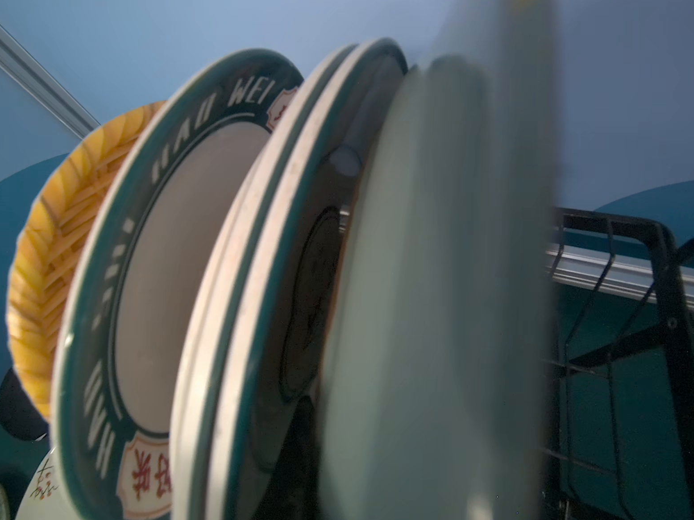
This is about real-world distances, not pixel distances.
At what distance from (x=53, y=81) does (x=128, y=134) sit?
1.809ft

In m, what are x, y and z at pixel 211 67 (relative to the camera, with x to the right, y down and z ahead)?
(-0.039, -0.052, 0.081)

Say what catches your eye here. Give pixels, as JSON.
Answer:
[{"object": "grey-green plate", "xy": [429, 317]}]

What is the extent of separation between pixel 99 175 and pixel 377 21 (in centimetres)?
22.3

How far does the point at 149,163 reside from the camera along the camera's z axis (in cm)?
7.2

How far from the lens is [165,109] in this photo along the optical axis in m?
0.07

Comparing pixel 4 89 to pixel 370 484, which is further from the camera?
pixel 4 89

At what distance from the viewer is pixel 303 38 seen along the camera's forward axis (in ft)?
0.84

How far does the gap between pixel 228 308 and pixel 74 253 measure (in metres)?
0.09

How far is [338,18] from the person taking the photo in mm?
233

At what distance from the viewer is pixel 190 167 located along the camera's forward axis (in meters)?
0.10

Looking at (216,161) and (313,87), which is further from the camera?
(216,161)

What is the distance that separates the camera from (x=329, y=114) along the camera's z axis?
7.2 centimetres

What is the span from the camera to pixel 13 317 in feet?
0.30

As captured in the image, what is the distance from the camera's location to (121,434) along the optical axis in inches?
3.84

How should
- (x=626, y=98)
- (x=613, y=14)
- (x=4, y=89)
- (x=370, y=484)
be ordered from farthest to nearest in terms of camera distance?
1. (x=4, y=89)
2. (x=626, y=98)
3. (x=613, y=14)
4. (x=370, y=484)

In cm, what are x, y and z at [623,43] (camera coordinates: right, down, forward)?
(17.9, -13.2, 20.0)

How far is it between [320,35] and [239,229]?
0.842 ft
